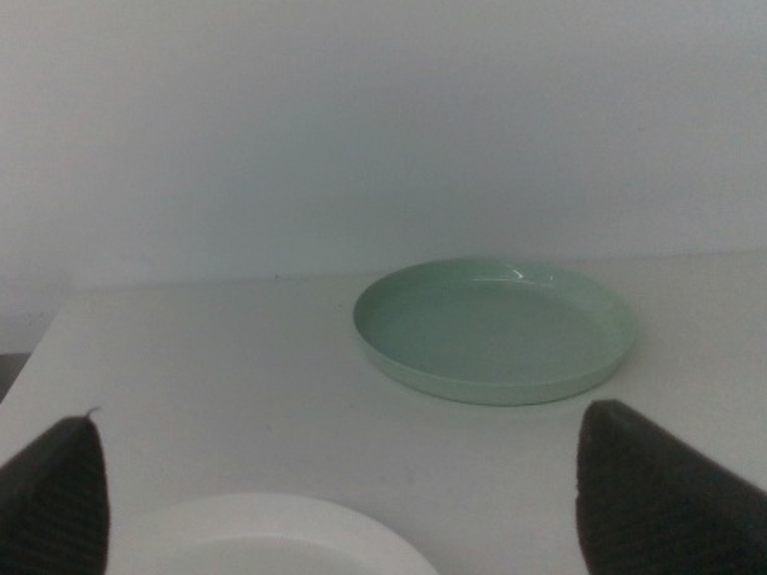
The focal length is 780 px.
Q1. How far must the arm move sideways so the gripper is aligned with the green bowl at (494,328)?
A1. Right by 12cm.

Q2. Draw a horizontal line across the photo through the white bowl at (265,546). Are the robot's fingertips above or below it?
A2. Above.

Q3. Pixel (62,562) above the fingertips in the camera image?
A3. No.

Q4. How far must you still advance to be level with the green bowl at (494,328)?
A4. 39cm.

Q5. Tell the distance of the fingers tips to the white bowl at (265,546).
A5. 27cm.

